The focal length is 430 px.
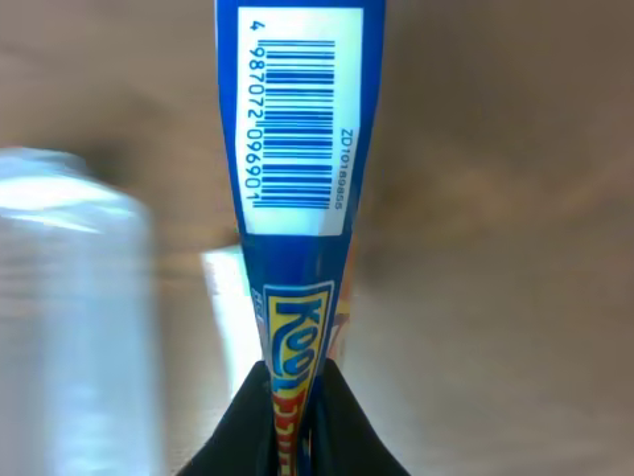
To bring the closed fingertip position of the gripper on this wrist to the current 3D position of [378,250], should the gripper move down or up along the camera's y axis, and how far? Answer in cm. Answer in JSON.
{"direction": "up", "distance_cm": 2.5}

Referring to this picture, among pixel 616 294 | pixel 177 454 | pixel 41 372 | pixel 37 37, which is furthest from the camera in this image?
pixel 37 37

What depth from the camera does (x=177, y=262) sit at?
0.340m

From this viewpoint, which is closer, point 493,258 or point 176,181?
point 493,258

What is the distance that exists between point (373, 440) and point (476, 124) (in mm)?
302

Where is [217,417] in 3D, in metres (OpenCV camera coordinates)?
(-0.076, 0.136, 0.322)

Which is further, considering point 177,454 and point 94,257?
point 94,257

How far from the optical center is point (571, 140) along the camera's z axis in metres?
0.312

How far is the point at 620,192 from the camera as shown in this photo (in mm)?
304

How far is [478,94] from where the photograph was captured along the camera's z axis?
32.4cm

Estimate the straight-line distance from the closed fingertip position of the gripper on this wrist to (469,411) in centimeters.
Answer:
24.9

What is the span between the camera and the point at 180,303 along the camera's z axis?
336 millimetres

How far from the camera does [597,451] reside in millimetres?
289

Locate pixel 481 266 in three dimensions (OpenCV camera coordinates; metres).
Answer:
(0.116, 0.020, 0.310)

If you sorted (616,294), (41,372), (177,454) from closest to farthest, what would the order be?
(616,294) < (177,454) < (41,372)

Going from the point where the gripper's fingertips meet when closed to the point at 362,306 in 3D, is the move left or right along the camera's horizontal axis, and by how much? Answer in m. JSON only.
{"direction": "right", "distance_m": 0.038}

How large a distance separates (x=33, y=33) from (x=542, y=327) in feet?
1.623

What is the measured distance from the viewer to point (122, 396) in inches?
13.12

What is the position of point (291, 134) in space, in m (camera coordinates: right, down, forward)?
(-0.004, -0.017, 0.069)

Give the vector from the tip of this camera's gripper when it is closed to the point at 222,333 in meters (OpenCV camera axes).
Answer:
(-0.068, 0.040, 0.234)

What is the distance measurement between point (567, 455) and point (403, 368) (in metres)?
0.117

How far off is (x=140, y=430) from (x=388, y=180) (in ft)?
0.897

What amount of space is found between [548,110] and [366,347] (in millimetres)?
216

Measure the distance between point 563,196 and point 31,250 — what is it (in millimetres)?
426

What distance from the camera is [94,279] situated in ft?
1.139

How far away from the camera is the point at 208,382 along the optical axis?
0.326m
